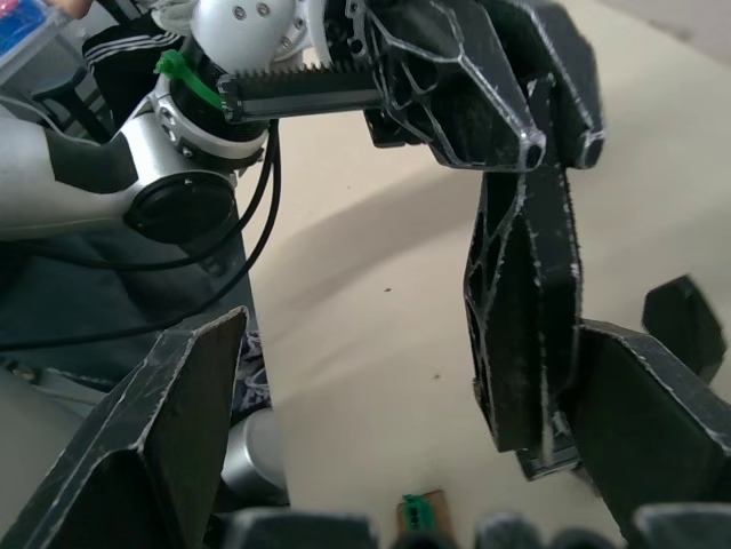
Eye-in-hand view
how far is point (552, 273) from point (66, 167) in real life roughly 273 mm
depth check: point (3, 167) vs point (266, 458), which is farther Point (266, 458) is further away.
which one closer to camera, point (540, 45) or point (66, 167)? Point (540, 45) is the nearer one.
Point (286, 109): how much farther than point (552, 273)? Roughly 59 mm farther from the camera.
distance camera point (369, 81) The camera is 128 mm from point (369, 81).
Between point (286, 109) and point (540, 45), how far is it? Roughly 78 mm.
